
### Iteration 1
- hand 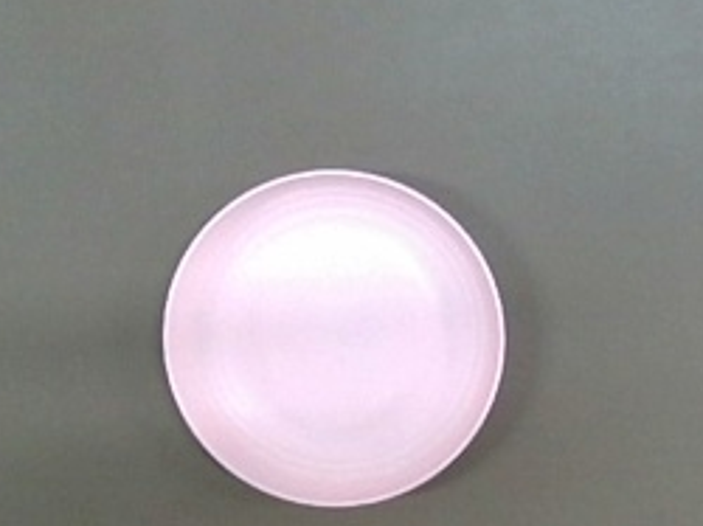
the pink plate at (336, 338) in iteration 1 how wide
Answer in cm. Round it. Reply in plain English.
The pink plate at (336, 338) in iteration 1: about 20 centimeters.


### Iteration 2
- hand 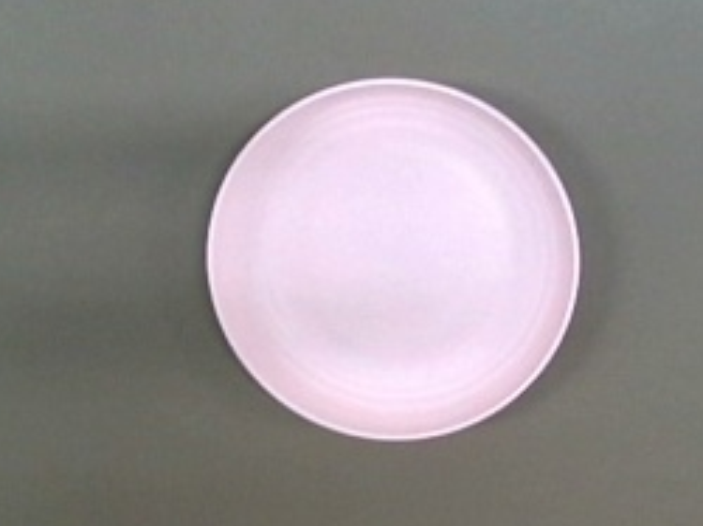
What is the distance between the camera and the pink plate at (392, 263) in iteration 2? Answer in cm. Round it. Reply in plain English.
Estimated at 59 centimeters.

